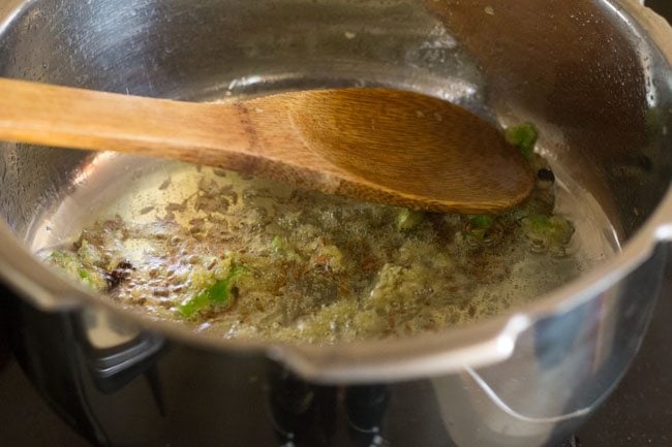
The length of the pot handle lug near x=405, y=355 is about 73 millimeters.
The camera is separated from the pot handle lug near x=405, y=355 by 338 millimeters.
